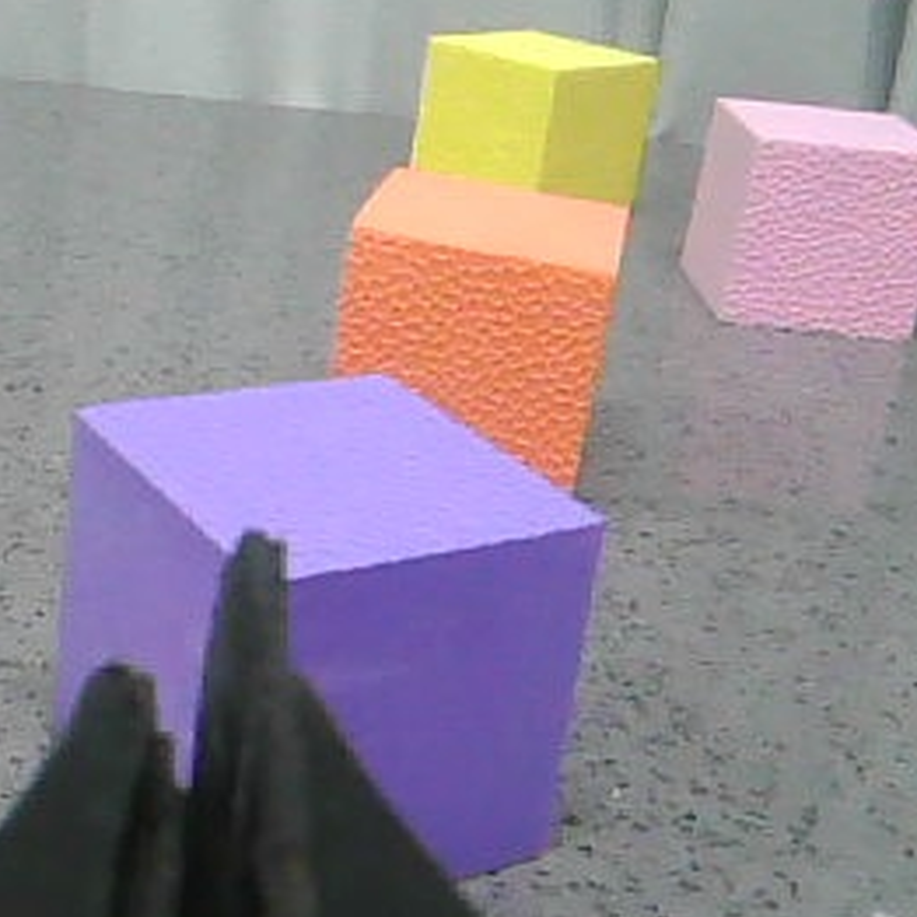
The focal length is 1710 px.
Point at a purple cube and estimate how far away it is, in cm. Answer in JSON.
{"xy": [442, 565], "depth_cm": 23.8}
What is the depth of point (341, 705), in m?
0.238
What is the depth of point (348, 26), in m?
0.768
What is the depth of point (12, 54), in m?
0.769
